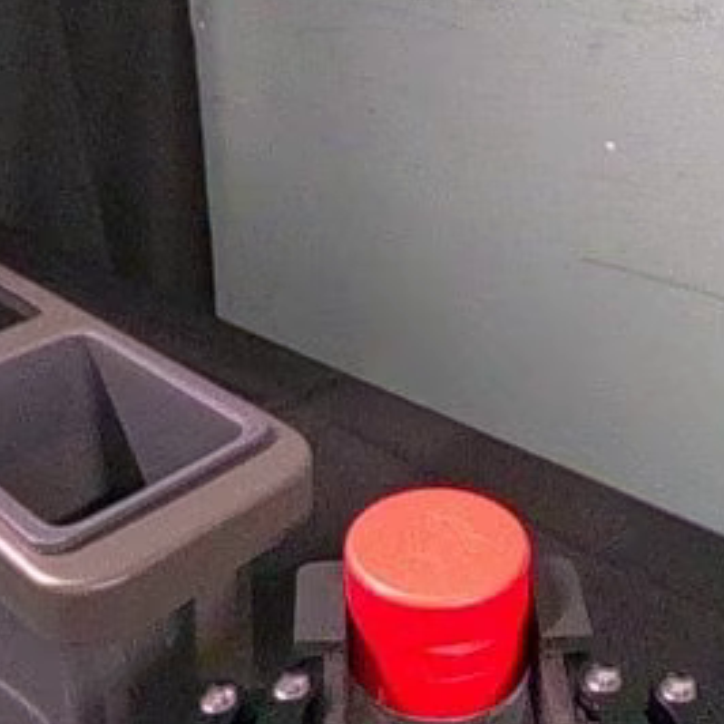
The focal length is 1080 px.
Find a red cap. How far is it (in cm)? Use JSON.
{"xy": [439, 581], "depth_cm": 13.2}
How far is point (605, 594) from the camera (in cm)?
40.6
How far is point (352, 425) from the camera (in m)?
0.517
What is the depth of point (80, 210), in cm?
101.0
